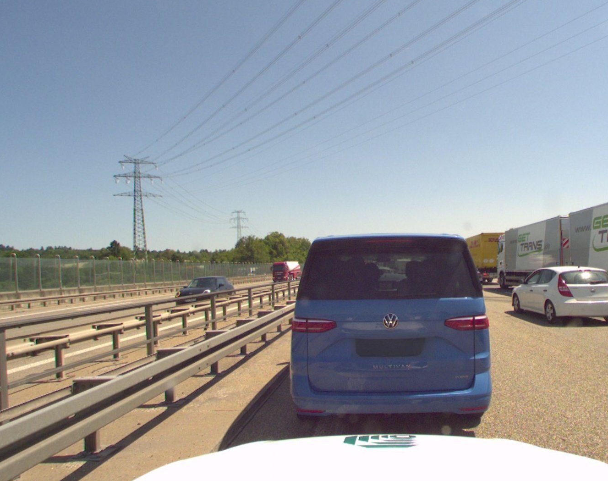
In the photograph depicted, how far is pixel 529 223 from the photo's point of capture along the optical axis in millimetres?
21619

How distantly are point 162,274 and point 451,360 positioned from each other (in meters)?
51.0

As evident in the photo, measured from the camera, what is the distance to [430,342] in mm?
3730

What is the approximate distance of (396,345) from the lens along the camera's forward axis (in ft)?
12.5

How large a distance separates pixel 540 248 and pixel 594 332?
12.8m

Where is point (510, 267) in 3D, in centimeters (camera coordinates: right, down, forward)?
(1252, 155, 2502)

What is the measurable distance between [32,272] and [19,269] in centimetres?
174

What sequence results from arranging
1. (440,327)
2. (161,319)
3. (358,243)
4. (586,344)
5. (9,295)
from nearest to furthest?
(440,327), (358,243), (586,344), (161,319), (9,295)

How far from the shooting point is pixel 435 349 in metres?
3.73

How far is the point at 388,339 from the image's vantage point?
3.82 metres

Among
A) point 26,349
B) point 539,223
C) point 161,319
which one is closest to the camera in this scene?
point 26,349

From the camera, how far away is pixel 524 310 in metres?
13.6

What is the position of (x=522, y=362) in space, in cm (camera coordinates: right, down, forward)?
(337, 184, 628)

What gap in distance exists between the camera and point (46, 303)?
34791 mm

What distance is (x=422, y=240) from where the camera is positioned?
3.87 meters

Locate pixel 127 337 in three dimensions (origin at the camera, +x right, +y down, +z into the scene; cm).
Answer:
(-428, 245, 1194)

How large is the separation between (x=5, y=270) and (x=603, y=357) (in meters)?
34.6

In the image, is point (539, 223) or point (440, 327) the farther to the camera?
point (539, 223)

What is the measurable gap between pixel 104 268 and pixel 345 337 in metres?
42.0

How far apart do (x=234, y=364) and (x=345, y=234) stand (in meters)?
3.51

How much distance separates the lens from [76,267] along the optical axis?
126 ft

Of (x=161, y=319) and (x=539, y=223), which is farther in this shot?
(x=539, y=223)

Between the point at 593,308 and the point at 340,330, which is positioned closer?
the point at 340,330
